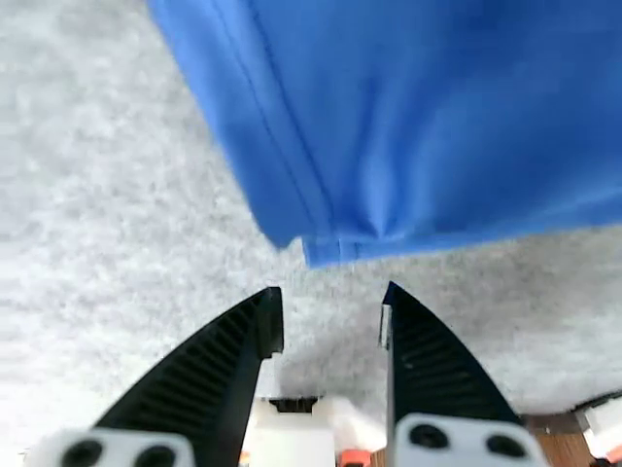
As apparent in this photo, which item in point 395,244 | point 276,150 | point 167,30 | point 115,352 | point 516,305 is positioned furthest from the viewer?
point 115,352

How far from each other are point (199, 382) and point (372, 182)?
7.3 centimetres

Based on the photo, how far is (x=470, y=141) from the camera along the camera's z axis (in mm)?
120

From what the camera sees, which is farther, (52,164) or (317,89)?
(52,164)

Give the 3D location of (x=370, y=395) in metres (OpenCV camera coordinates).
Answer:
(0.041, 0.095, 0.252)

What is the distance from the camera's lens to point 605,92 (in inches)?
4.27

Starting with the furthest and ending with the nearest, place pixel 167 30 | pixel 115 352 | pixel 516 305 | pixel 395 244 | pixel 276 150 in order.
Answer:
pixel 115 352 > pixel 516 305 > pixel 395 244 > pixel 276 150 > pixel 167 30

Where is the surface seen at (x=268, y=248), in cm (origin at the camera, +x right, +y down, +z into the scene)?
(-1.1, 0.7, 16.0)

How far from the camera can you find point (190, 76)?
109 millimetres

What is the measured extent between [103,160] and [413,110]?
8.9 centimetres

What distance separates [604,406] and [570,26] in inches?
9.56

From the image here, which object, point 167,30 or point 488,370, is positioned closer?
point 167,30

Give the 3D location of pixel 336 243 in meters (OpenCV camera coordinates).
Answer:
(0.013, 0.005, 0.150)

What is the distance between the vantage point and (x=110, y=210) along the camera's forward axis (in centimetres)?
14.6

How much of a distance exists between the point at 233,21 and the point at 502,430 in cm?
9.6

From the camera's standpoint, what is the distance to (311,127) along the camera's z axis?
0.119m

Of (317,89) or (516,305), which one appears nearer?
(317,89)

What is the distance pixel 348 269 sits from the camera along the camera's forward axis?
0.169 meters

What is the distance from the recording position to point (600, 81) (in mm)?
107

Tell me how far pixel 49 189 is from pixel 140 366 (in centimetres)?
12.2

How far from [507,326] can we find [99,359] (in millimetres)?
196

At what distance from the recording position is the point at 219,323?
112mm

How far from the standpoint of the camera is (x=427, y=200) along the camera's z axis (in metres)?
0.132
